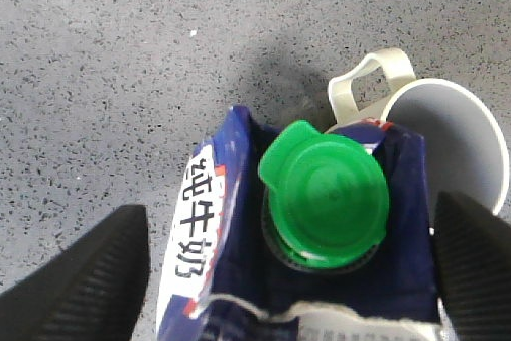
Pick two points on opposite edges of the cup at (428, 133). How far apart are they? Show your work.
True size ≈ 11.9 cm
Endpoints: (358, 64), (502, 205)
Apparent size = √((502 − 358)² + (205 − 64)²) = 202 px
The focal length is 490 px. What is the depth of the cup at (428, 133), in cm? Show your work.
Distance = focal length × true size ÷ apparent size = 490 × 11.9 ÷ 202 = 28.9 cm
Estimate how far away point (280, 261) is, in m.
0.099
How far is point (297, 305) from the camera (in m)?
0.093
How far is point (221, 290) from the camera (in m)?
0.090
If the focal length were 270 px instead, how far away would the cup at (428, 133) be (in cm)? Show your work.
Distance = focal length × true size ÷ apparent size = 270 × 11.9 ÷ 202 = 15.9 cm
